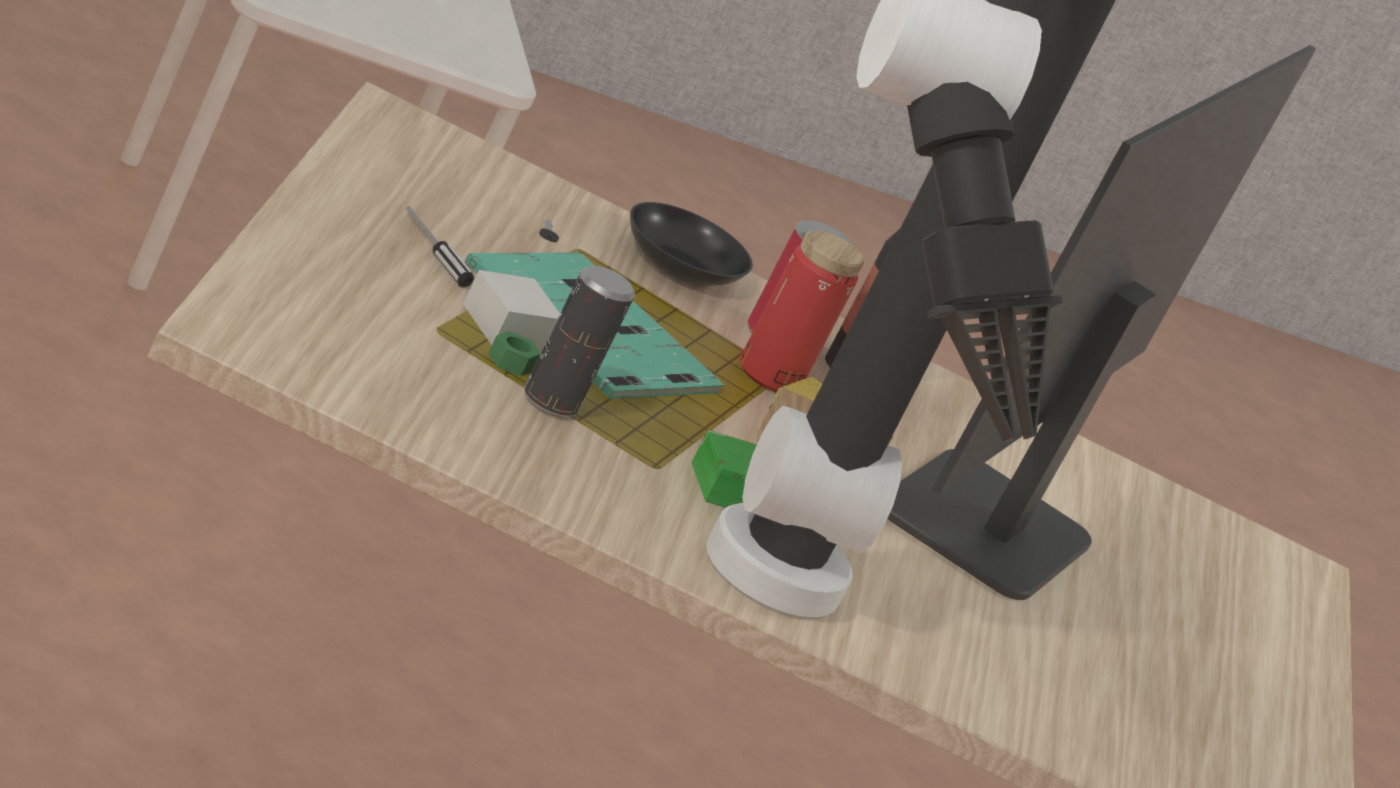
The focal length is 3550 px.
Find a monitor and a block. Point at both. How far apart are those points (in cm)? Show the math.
Monitor: pixel (1092, 332), depth ≈ 327.0 cm
Block: pixel (511, 307), depth ≈ 324.4 cm
Difference across the image ≈ 53.4 cm
Depth difference = 327.0 - 324.4 = 2.6 cm
Total distance = √(difference across the image² + depth difference²) = √(53.4² + 2.6²) = 53.5 cm
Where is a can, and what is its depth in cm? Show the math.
Pixel: (579, 341)
Opposite edges: (544, 412), (613, 271)
Apparent size = √((613 - 544)² + (412 - 271)²) = 157 px
Actual size ≈ 14.2 cm
Distance from the camera = focal length · actual size / apparent size = 3550 · 14.2 / 157 = 321.1 cm
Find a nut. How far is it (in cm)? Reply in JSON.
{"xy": [514, 353], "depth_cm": 321.1}
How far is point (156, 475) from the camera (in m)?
4.484
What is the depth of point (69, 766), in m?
3.872
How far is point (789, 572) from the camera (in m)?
3.045
